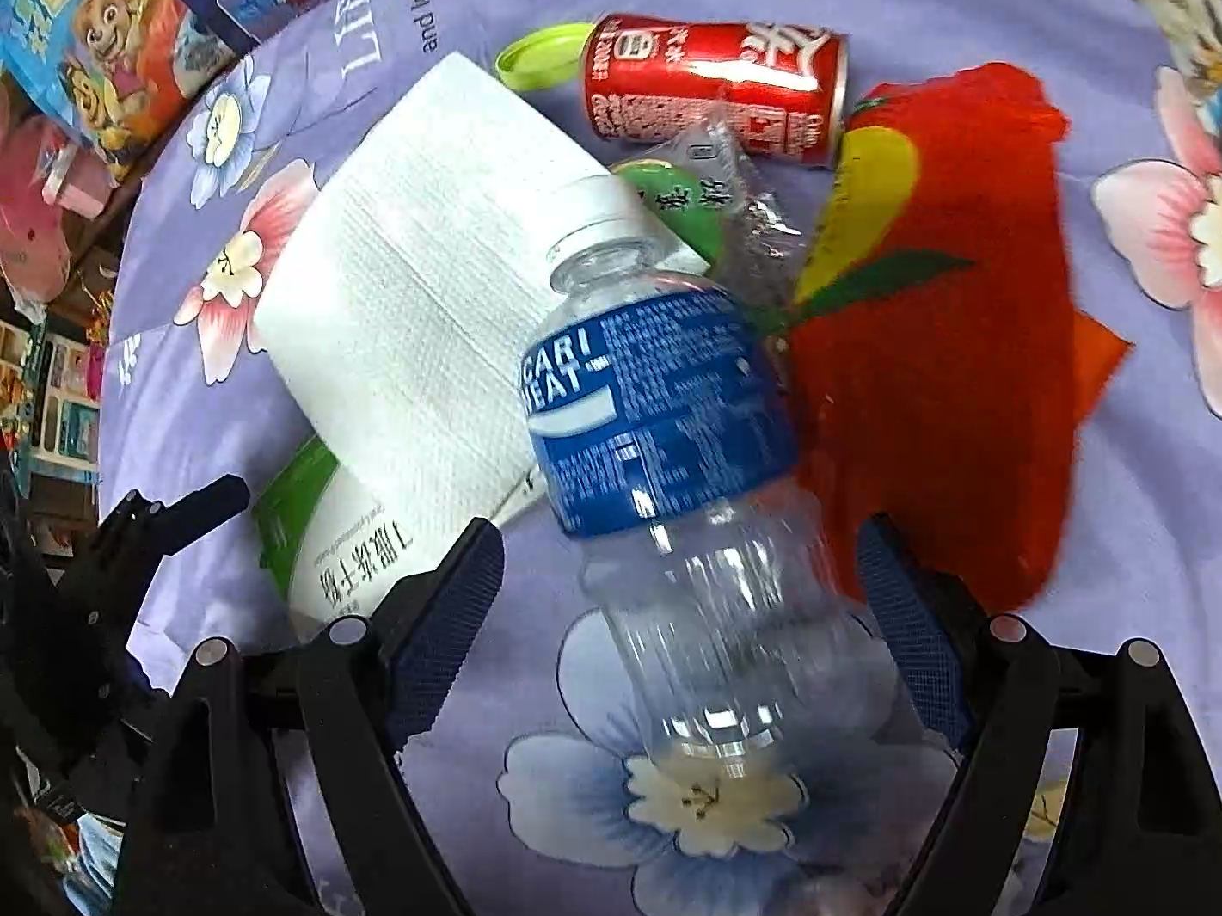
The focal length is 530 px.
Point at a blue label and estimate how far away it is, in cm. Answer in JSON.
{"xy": [672, 433], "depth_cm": 10.4}
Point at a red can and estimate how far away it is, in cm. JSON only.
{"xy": [713, 89], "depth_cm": 15.3}
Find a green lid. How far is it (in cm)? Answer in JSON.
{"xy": [538, 57], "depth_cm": 21.9}
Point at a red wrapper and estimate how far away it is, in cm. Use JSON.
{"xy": [947, 365], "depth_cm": 11.0}
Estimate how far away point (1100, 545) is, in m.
0.138
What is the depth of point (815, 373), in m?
0.132
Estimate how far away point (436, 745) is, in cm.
16.4
